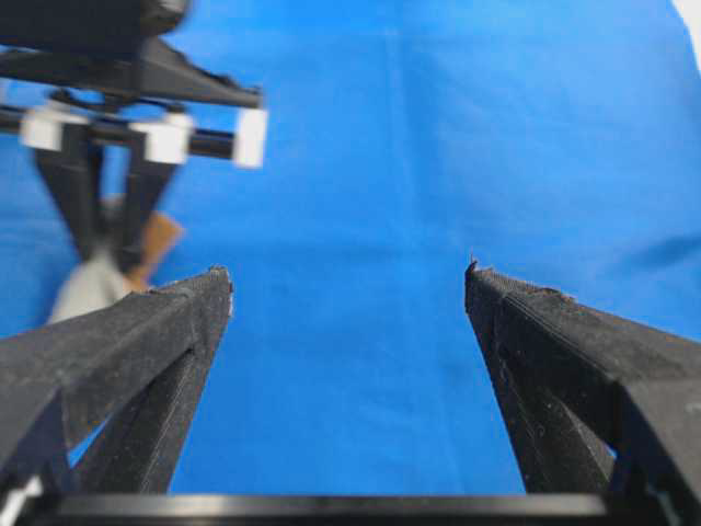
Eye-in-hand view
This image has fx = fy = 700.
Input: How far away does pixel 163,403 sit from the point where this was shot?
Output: approx. 13.5cm
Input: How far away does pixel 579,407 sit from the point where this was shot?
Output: approx. 10.2cm
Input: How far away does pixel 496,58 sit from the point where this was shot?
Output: approx. 50.3cm
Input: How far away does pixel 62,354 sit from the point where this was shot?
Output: approx. 10.3cm
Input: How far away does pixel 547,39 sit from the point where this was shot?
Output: approx. 51.7cm
